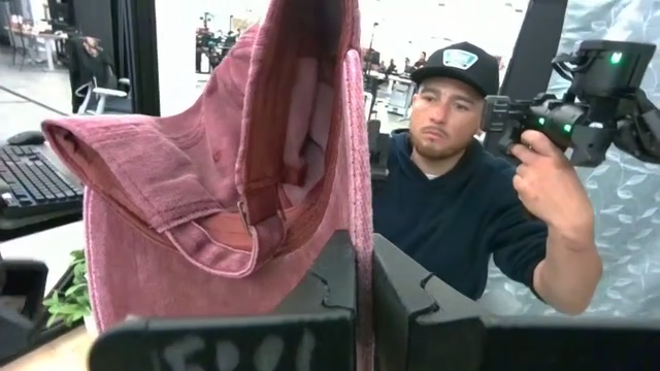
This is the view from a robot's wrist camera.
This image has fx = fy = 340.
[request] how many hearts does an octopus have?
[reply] An octopus has three hearts.
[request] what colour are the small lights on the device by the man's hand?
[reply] Bright green
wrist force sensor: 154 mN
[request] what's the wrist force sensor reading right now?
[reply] The wrist force sensor reads 154 mN.
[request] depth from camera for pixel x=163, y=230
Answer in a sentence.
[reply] It's roughly 17cm from the lens.
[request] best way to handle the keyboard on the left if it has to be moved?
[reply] Lift by the edges, avoid pressing keys
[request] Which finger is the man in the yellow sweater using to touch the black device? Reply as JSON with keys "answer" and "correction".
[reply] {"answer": "looks like his index finger and thumb are by it", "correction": "his top is dark navy, not yellow"}
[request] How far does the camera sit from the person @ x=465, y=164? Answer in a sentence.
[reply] The depth is 71cm.
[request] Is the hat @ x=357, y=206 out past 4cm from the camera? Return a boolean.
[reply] True
